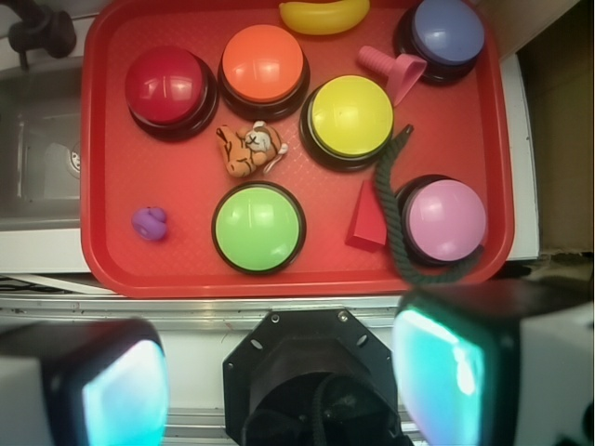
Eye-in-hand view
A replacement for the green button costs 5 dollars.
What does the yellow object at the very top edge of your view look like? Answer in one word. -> Banana
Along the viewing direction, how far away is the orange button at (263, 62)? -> 0.256m
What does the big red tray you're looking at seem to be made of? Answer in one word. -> Plastic
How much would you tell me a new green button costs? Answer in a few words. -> 5 dollars
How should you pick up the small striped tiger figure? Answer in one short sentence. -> Grip it gently around its body without pressing the buttons nearby.
